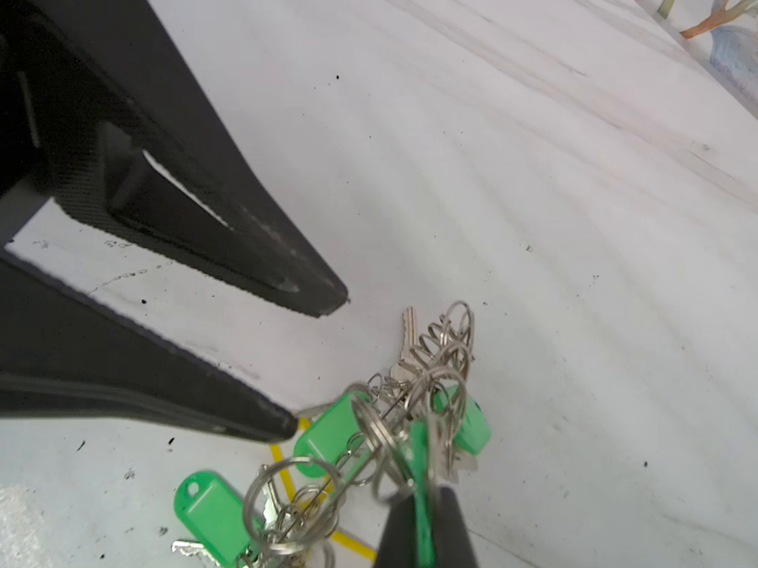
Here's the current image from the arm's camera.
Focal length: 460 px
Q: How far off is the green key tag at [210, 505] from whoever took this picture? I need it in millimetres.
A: Approximately 222 mm.
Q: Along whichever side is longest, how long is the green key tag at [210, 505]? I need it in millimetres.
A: 44 mm.
